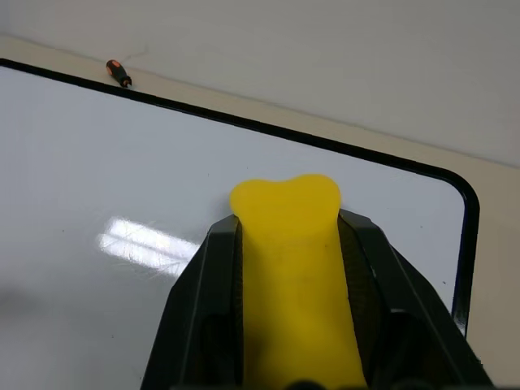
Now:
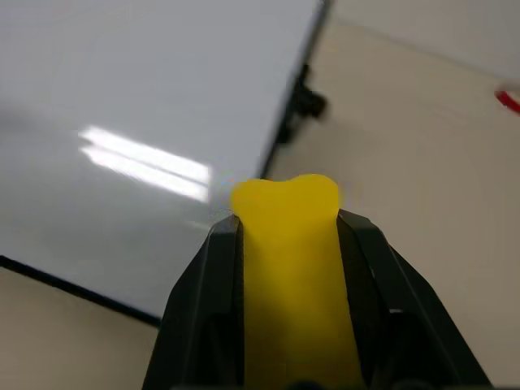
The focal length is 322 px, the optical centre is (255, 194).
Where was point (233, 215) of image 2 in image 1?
on the gripper
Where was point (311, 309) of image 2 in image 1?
moved
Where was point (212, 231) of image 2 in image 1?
on the gripper
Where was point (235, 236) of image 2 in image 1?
on the gripper
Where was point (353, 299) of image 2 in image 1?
on the gripper
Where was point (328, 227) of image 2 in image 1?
moved
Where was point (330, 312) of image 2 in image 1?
moved
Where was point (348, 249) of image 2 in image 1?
on the gripper
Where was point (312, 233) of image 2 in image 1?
moved
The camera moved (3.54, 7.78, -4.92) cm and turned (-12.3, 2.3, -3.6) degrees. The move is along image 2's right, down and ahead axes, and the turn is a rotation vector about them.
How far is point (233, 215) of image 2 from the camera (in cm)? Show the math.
Same point in image 1: it moves with the camera, so can't triangulate
Depth by eye: about 10.0 cm
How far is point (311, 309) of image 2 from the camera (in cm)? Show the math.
Same point in image 1: it moved, so can't triangulate
Depth by eye: about 8.4 cm
